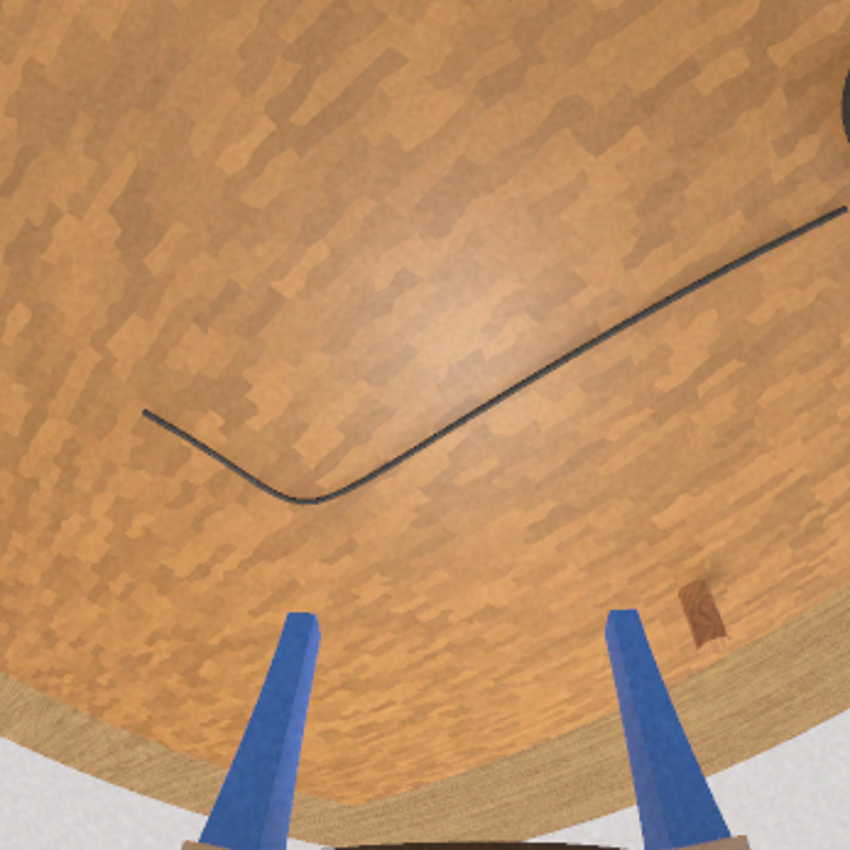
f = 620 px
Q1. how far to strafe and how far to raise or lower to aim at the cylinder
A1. 20.8 cm to the right, 27.9 cm down

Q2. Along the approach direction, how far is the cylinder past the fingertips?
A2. 24.2 cm

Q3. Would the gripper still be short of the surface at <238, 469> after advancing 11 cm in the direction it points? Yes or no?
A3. yes

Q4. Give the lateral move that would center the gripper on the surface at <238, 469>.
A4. 14.5 cm to the left

